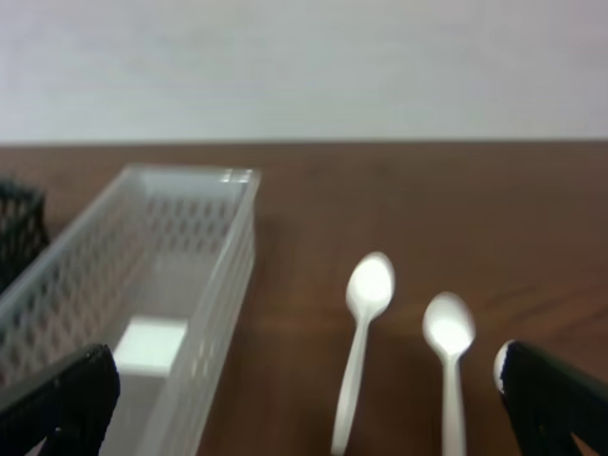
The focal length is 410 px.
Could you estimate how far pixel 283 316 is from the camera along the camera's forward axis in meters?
0.340

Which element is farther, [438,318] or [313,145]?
[313,145]

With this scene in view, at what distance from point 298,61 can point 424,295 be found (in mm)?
345

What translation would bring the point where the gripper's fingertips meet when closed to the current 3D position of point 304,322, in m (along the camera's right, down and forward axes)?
(0.001, 0.042, 0.240)

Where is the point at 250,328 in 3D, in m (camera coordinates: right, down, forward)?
(-0.043, 0.081, 0.331)

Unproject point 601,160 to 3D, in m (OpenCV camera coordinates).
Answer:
(0.400, -0.091, 0.549)

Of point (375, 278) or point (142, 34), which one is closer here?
point (375, 278)

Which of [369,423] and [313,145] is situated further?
[313,145]

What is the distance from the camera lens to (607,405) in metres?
0.064

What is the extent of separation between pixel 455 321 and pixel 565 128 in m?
0.424

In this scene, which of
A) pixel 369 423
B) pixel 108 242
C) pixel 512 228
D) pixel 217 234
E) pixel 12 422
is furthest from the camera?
pixel 512 228

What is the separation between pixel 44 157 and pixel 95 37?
18.3 centimetres

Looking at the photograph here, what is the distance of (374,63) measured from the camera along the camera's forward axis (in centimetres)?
53.5

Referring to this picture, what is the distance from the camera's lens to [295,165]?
1.793 ft

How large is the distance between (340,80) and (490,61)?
19.7 centimetres

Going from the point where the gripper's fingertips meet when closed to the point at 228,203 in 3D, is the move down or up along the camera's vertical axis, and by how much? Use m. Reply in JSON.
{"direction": "up", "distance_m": 0.056}

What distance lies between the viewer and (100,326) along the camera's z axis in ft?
1.061

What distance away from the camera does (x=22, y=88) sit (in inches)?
21.95

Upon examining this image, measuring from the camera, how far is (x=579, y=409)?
0.070 metres

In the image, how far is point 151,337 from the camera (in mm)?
322

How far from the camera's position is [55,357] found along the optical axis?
10.88 inches

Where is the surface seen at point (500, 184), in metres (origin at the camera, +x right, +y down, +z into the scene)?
(0.241, -0.053, 0.502)

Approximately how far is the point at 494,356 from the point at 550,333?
5.6 cm

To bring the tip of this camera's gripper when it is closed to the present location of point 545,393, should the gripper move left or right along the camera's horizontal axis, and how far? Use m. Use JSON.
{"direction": "right", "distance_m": 0.047}

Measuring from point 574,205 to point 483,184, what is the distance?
3.91 inches

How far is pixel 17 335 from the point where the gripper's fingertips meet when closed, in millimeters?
225

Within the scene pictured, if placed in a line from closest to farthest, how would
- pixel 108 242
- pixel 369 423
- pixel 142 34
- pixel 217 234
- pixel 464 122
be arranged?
pixel 369 423 < pixel 108 242 < pixel 217 234 < pixel 142 34 < pixel 464 122
